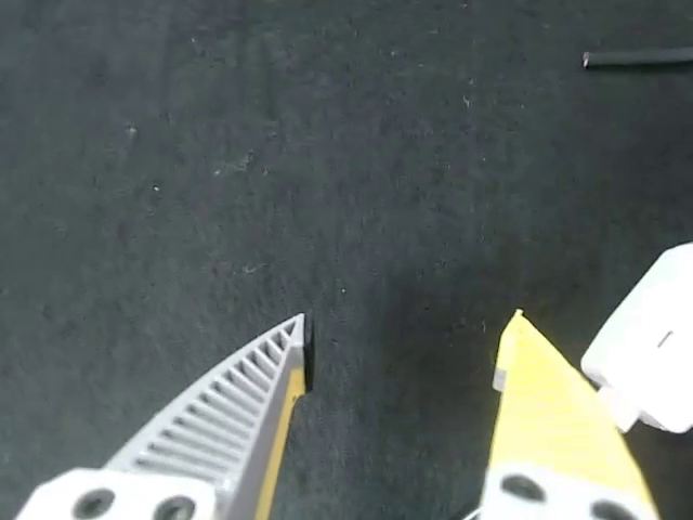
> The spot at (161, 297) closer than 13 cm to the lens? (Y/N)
N
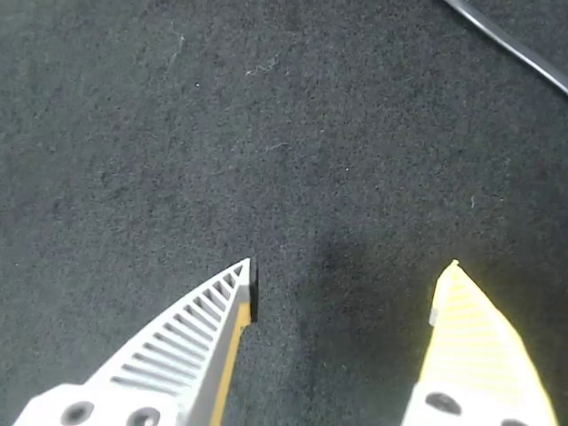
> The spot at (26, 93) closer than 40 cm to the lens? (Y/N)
Y
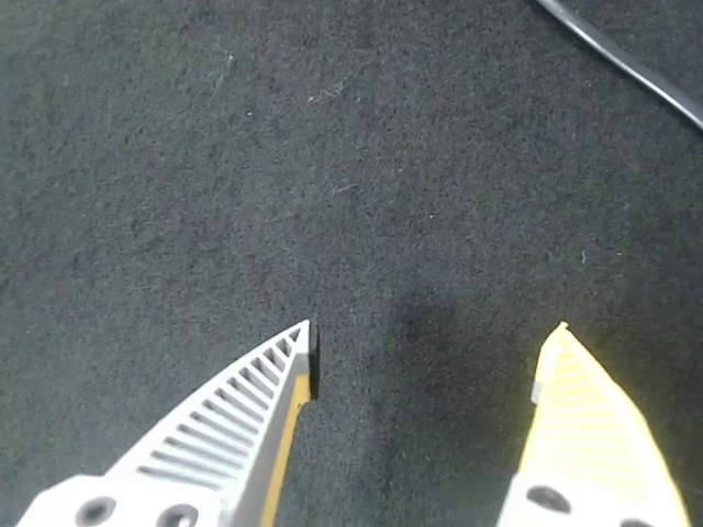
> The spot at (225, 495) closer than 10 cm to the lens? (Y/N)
Y
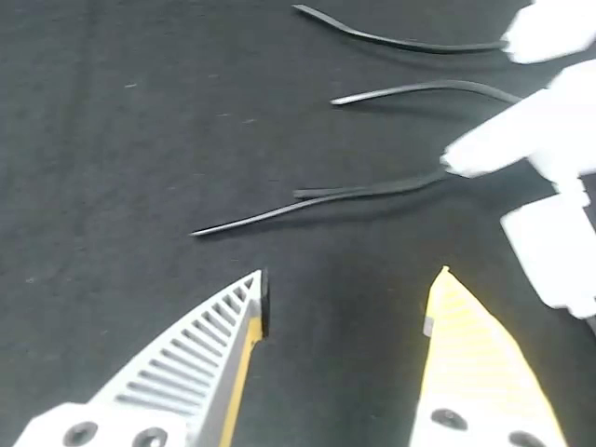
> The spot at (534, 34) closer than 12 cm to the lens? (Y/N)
N
